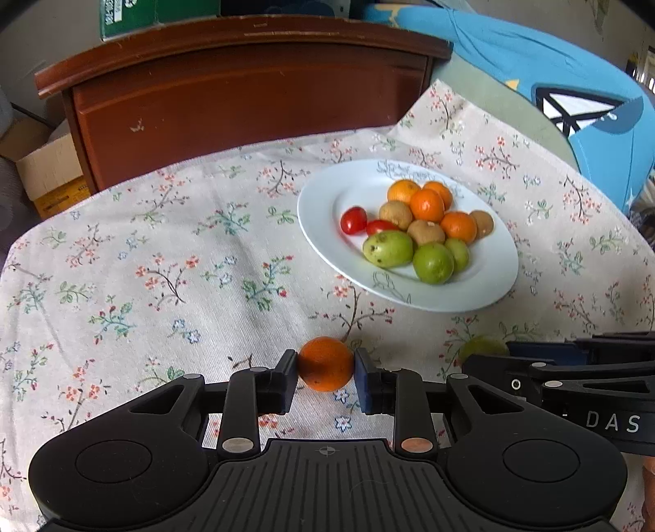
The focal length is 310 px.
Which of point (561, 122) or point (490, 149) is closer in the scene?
point (561, 122)

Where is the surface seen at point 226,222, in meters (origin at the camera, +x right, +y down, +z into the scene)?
(-0.089, -0.052, 0.251)

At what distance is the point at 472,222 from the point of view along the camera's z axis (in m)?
0.238

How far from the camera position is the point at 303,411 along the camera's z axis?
0.515 feet

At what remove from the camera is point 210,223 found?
0.248 meters

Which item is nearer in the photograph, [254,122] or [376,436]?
[376,436]

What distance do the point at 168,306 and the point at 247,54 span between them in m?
0.250

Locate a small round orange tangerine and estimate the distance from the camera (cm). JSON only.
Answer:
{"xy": [325, 363], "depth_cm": 14.1}

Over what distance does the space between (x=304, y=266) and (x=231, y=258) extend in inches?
2.18

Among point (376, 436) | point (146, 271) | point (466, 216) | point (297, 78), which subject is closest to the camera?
point (376, 436)

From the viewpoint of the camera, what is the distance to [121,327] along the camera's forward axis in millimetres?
176

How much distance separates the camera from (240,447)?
0.200 feet

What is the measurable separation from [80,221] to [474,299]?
372mm

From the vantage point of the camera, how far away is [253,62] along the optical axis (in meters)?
0.245

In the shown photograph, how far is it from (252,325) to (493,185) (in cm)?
33.2

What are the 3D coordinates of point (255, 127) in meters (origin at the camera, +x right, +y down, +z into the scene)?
(-0.083, -0.176, 0.309)

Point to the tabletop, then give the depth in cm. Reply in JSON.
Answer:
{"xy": [122, 287], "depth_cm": 19.7}

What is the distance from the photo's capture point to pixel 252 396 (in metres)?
0.085

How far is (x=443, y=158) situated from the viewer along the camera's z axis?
1.224 ft
